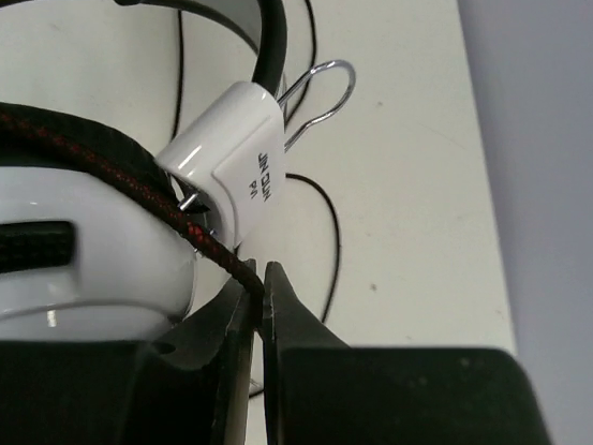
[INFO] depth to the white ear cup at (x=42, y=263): 7.9 cm
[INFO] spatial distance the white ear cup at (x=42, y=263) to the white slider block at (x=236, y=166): 4.8 cm
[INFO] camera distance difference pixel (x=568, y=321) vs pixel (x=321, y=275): 9.0 cm
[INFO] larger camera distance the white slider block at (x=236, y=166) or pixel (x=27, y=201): the white slider block at (x=236, y=166)
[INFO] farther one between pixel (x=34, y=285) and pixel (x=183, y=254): pixel (x=183, y=254)
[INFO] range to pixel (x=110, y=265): 8.6 cm
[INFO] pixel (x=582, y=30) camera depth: 46.1 cm
